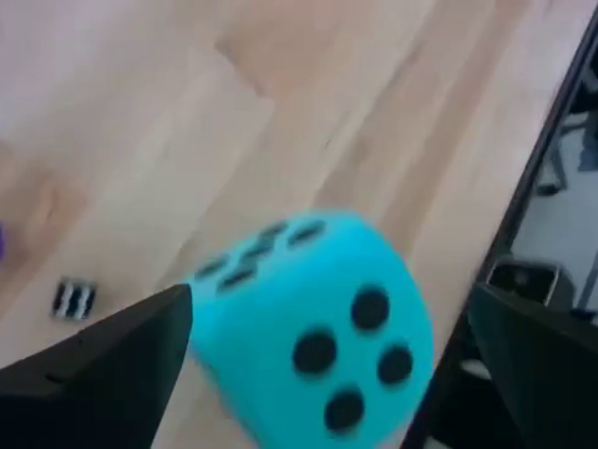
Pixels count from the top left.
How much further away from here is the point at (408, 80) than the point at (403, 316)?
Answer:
approx. 10.5 cm
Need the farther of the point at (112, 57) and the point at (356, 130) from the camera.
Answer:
the point at (356, 130)
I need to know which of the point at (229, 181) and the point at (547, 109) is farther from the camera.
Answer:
the point at (547, 109)
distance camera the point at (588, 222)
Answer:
approx. 167.5 cm
